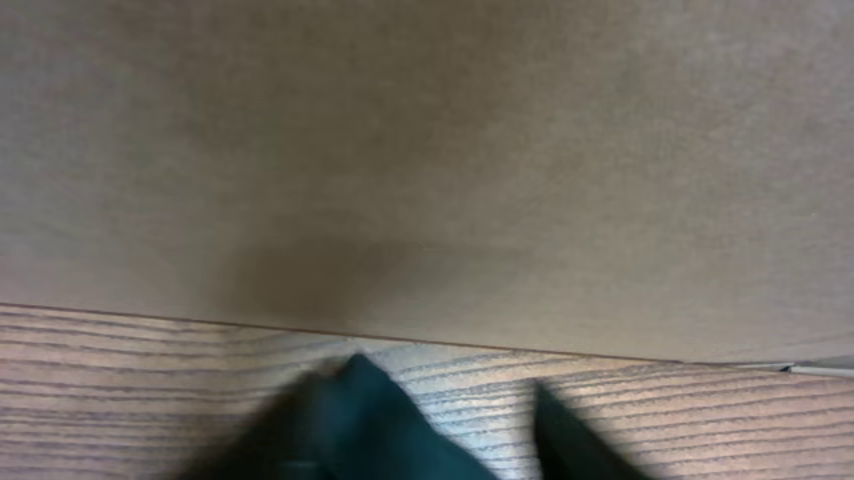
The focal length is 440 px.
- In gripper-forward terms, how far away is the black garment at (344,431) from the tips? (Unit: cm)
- Roughly 6.5 centimetres
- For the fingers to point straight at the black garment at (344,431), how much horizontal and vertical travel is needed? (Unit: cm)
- Left 3.6 centimetres, then down 8.9 centimetres
